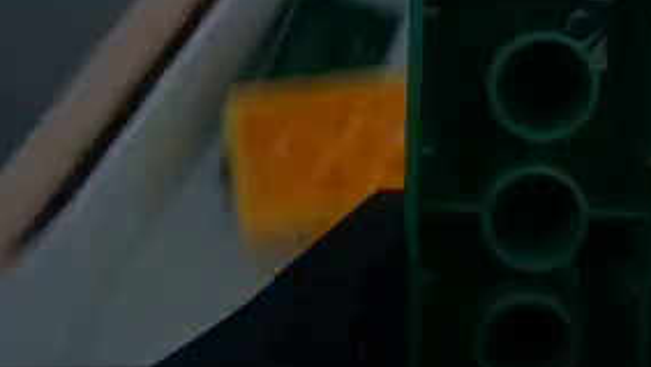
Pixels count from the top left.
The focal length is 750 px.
1. For this image, determine the depth of the spot at [610, 139]. In mm, please.
About 85 millimetres.
2. Judge whether the orange brick @ [317, 153] lies more than 100 millimetres away from the camera.
Yes.
3. Work out how far the long green brick @ [550, 139] is from the camera's viewpoint. In mm, please.
About 87 millimetres.
